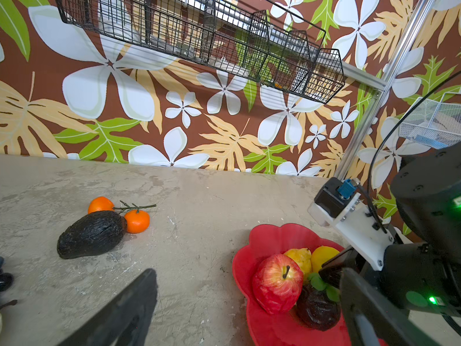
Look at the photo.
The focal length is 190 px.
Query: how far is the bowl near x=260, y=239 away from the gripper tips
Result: It measures 27.2cm.
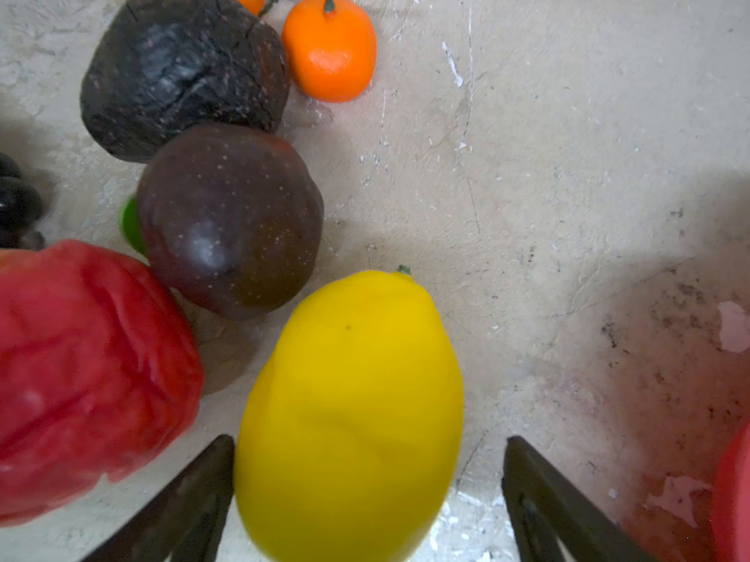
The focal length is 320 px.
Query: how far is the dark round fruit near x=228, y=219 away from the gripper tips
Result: It measures 7.7cm.
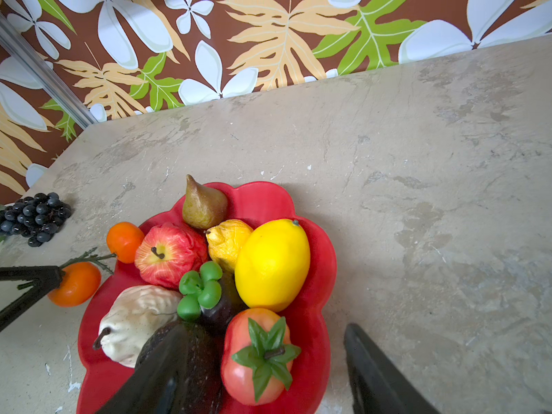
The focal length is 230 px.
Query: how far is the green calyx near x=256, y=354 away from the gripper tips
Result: It measures 7.7cm.
